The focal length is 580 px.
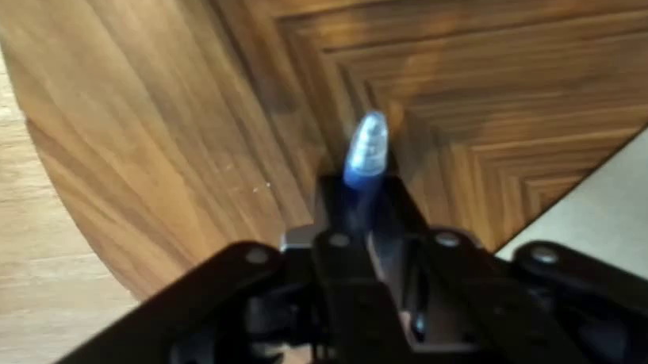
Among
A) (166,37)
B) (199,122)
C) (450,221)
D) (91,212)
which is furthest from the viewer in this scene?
(450,221)

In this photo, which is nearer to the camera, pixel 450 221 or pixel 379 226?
pixel 379 226

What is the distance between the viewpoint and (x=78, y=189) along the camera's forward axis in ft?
0.538

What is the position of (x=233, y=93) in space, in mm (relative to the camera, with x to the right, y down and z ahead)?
(-23, -22, 143)

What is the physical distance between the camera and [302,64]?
0.454ft

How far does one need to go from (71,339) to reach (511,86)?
7.650 ft

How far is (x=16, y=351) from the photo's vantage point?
2.190 m

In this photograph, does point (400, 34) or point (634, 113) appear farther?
point (634, 113)

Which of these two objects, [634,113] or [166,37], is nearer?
[166,37]

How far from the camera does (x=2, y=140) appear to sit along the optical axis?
134.3cm

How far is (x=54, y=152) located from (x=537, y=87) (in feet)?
0.419

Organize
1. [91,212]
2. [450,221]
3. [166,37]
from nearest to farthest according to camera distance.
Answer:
[166,37]
[91,212]
[450,221]

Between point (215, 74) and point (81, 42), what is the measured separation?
0.032 metres

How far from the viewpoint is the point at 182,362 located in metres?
0.095

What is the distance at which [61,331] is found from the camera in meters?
2.108

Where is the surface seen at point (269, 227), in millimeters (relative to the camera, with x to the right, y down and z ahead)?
(-18, 14, 186)

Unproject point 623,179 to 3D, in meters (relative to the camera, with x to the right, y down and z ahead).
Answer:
(0.088, -0.001, 0.184)

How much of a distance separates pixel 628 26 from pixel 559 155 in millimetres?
44

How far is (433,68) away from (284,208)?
2.51 inches

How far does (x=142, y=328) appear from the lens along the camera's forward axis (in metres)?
0.096

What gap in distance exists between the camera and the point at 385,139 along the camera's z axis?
15.7cm

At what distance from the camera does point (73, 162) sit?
15.6 cm

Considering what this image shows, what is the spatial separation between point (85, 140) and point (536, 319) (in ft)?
0.377
